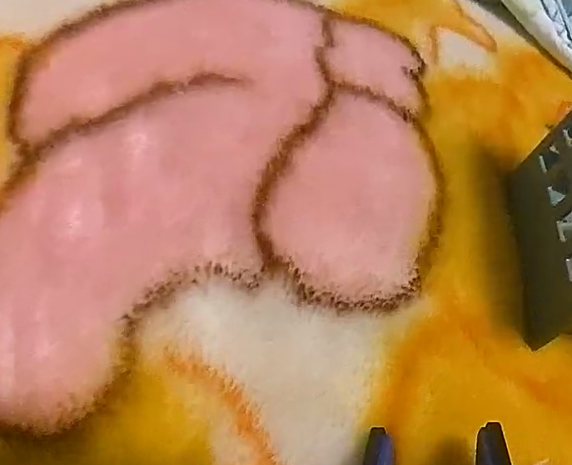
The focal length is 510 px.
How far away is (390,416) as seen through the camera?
0.115 meters

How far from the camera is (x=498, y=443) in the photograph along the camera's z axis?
0.096 metres

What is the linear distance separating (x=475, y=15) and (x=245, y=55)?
0.141 metres

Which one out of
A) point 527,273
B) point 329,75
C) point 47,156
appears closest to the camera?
point 47,156

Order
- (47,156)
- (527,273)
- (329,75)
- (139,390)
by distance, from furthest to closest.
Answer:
(329,75), (527,273), (47,156), (139,390)

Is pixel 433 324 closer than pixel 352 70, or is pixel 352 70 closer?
pixel 433 324

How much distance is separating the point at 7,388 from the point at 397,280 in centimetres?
10.2

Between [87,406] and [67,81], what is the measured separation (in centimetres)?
9.5

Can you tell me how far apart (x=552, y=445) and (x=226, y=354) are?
93 millimetres

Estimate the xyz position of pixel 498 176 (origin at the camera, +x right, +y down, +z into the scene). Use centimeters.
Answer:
(7.5, -2.2, 17.5)

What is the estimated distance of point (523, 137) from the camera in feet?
0.634

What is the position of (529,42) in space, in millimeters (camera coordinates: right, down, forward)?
(124, -110, 246)

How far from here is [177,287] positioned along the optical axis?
119 millimetres

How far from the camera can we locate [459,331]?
0.437ft

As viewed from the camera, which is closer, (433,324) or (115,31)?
(433,324)

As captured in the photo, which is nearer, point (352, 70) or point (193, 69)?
point (193, 69)

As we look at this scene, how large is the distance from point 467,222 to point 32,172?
0.427 ft

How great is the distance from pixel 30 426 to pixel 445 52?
0.672 ft

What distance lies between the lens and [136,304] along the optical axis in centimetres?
11.4

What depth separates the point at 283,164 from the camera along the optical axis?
5.80 inches

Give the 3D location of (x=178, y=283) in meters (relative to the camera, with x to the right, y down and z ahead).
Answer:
(-0.026, 0.011, 0.119)

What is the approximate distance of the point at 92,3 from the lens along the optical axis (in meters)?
0.164

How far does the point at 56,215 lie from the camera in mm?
120
